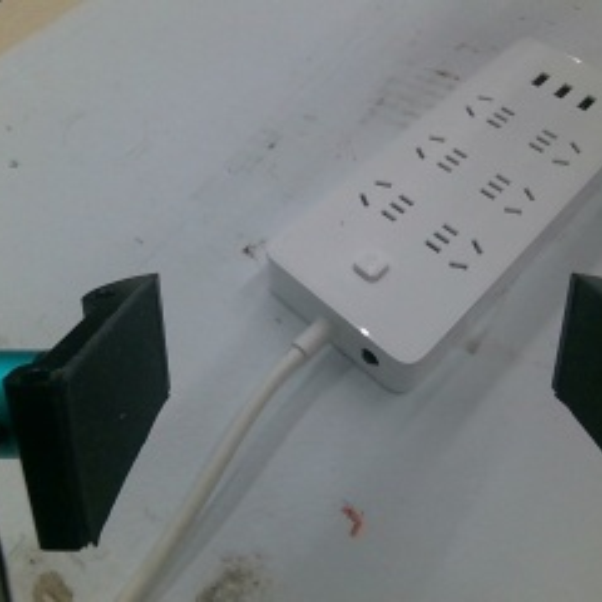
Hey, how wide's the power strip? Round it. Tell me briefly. About 9 centimetres, judging by the image.
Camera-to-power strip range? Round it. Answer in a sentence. That's 24 centimetres.
